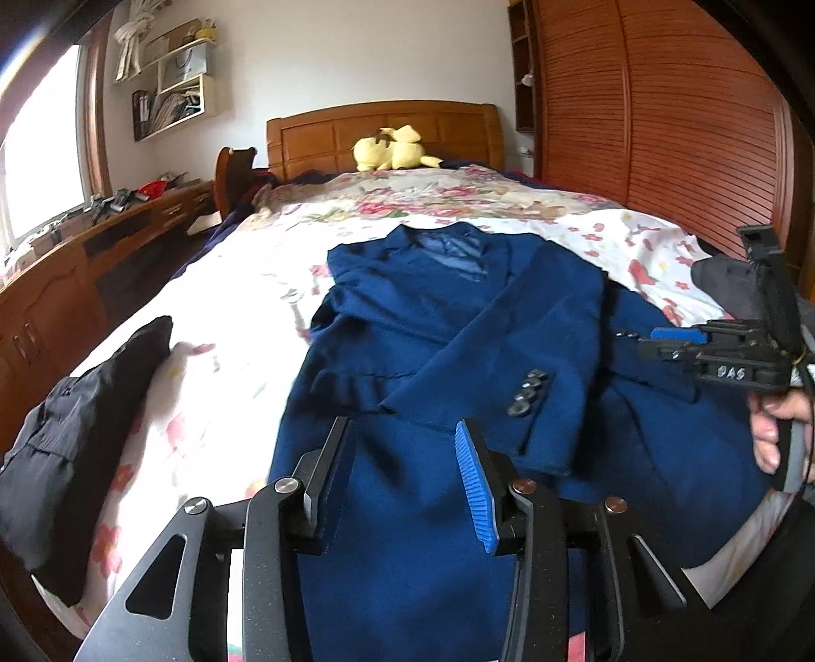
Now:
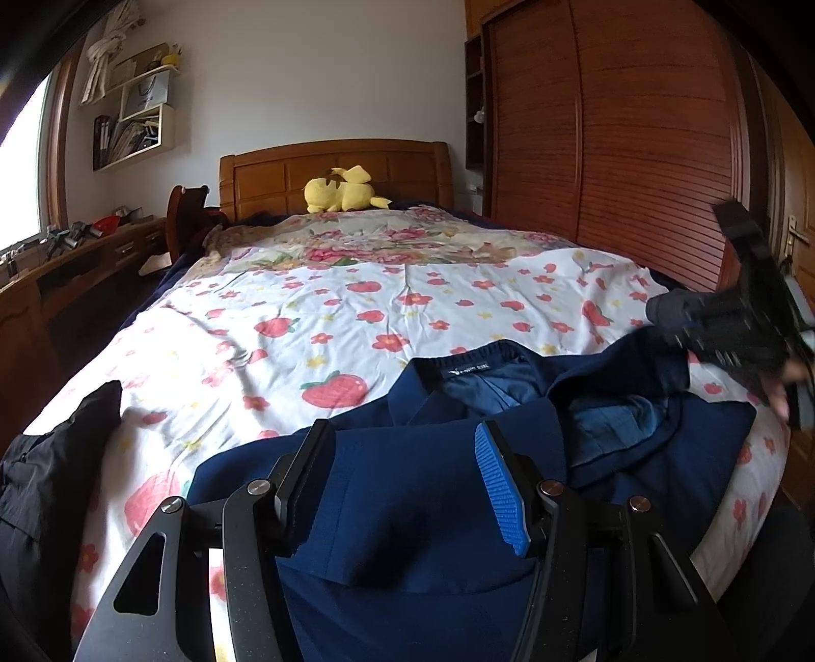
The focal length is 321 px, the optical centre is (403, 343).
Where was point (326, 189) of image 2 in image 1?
[376, 148]
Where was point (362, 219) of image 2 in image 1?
[413, 177]
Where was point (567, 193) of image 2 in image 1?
[613, 152]
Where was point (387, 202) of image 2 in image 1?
[438, 162]
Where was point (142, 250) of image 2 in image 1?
[191, 211]
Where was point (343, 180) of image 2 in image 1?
[392, 139]
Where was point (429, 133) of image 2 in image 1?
[476, 94]
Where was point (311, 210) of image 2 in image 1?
[361, 168]
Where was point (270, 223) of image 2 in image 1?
[320, 181]
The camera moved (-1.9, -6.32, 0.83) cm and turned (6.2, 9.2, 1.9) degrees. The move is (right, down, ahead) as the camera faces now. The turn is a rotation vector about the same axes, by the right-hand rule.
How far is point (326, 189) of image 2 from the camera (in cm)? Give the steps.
Match in image 1: (376, 148)
Lens distortion: too large to triangulate
Estimated depth ≈ 160.9 cm
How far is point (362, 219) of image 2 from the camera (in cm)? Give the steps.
Match in image 1: (413, 177)
Lens distortion: too large to triangulate
Estimated depth ≈ 147.7 cm
